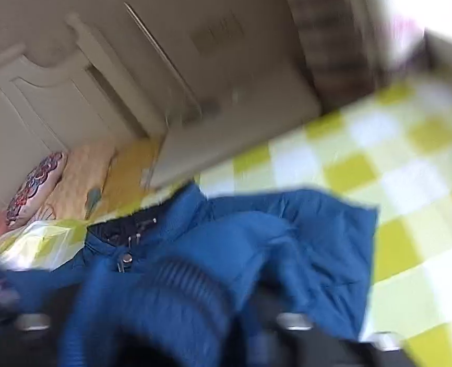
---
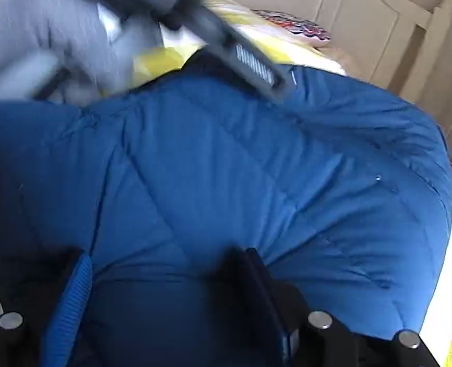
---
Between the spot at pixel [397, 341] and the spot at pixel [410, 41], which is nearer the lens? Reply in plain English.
Measured from the camera, the closer of the spot at pixel [410, 41] and the spot at pixel [397, 341] is the spot at pixel [397, 341].
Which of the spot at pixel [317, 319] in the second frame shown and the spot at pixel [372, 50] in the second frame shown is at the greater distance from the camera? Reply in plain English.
Of the spot at pixel [317, 319] in the second frame shown and the spot at pixel [372, 50] in the second frame shown, the more distant from the viewpoint is the spot at pixel [372, 50] in the second frame shown.
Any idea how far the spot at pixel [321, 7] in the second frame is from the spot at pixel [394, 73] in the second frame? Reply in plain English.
As the crow flies, the spot at pixel [321, 7] in the second frame to the spot at pixel [394, 73] in the second frame is 38.2 centimeters.
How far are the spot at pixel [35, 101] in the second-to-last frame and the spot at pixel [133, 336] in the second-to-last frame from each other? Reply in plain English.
In the real scene, the spot at pixel [35, 101] in the second-to-last frame and the spot at pixel [133, 336] in the second-to-last frame are separated by 128.7 centimeters, point to point.
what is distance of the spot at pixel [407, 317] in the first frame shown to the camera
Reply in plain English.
From where the picture was taken, the spot at pixel [407, 317] in the first frame shown is about 20.6 centimeters away.
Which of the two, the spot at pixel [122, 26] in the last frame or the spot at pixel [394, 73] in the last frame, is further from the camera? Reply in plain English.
Looking at the spot at pixel [122, 26] in the last frame and the spot at pixel [394, 73] in the last frame, the one further back is the spot at pixel [394, 73] in the last frame.
